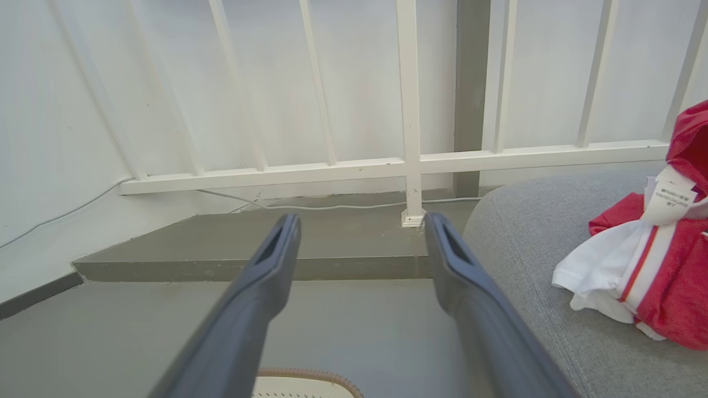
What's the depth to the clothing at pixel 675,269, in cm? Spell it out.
twenty centimetres

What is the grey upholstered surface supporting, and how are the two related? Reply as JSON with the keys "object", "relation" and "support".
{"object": "red and white garment", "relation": "on", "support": "grey upholstered surface"}

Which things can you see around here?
I can see a white railing, a thin pale cable, a grey ledge and floor, a grey upholstered piece, a red and white garment with a tag, part of a cream item with a brown rim, and two gripper fingers.

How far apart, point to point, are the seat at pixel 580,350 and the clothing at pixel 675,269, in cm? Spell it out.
nine centimetres

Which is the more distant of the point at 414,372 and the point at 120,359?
the point at 120,359

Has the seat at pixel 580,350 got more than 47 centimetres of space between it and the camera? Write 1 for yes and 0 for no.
0

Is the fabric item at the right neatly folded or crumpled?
It is crumpled in a loose heap.

